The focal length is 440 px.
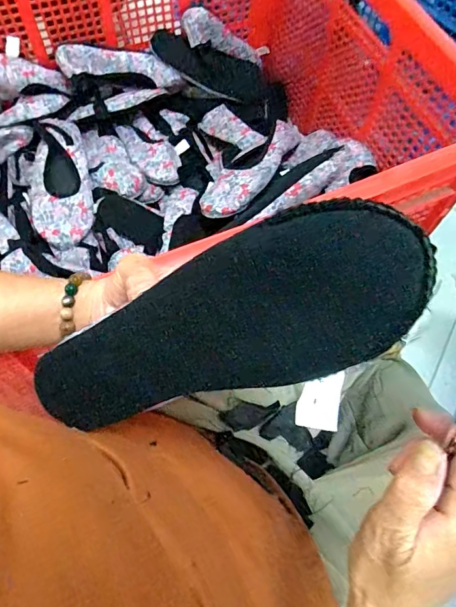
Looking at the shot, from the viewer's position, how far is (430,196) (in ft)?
2.00

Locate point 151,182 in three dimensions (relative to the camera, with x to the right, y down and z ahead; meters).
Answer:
(-0.152, -0.240, 0.881)

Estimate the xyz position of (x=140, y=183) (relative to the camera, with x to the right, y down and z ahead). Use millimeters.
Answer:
(-172, -235, 871)

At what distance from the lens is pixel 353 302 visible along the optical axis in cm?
22.5

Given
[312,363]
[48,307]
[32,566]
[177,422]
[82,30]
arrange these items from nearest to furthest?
1. [32,566]
2. [312,363]
3. [48,307]
4. [177,422]
5. [82,30]

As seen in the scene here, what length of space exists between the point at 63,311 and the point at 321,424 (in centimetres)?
21.2

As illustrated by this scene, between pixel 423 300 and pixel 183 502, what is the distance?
21.5cm

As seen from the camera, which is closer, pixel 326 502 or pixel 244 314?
pixel 244 314

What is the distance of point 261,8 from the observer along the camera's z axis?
958mm

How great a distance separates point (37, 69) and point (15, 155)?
6.64 inches

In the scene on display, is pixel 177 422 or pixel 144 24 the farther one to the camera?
pixel 144 24

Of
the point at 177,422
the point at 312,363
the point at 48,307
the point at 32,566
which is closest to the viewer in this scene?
the point at 32,566

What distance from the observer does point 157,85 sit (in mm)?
939

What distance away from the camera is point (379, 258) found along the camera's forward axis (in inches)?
8.58

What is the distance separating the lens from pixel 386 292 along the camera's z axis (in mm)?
220

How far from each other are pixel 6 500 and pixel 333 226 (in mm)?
199

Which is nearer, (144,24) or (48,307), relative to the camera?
(48,307)

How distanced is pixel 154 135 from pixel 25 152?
0.26 m

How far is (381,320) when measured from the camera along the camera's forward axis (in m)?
0.22

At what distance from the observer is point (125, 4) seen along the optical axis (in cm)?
85.9

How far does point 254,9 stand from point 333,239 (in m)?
0.95

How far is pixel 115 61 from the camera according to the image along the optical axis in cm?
88.5

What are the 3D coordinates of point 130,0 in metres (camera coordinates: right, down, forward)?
(-0.187, -0.585, 0.856)
